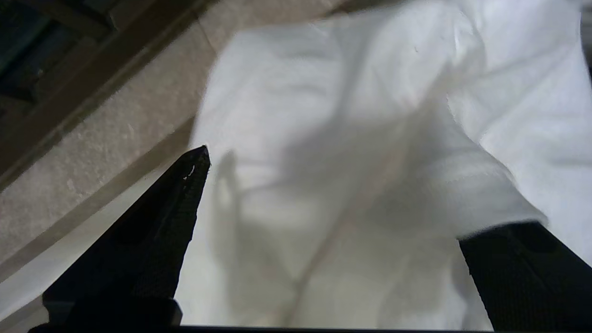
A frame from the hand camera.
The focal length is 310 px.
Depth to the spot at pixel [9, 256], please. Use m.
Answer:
0.43 m.
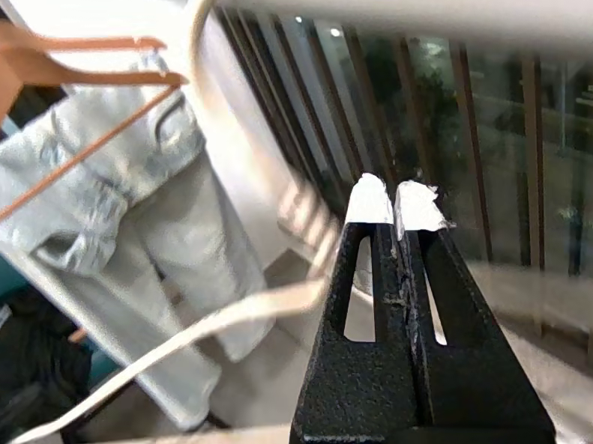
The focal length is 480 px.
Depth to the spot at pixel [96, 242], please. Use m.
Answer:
0.88 m.
